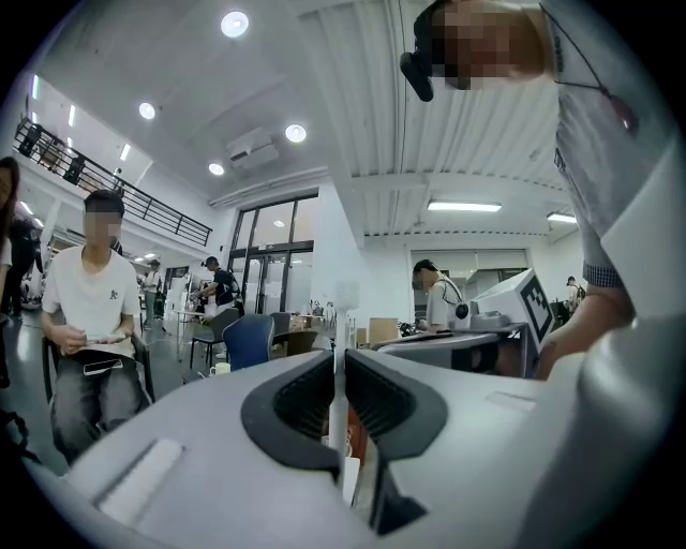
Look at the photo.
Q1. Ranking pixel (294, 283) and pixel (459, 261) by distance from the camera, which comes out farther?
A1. pixel (294, 283)

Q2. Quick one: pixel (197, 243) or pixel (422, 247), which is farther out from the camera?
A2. pixel (197, 243)

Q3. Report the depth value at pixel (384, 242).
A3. about 3.89 m

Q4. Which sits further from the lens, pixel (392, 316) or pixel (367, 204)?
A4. pixel (392, 316)

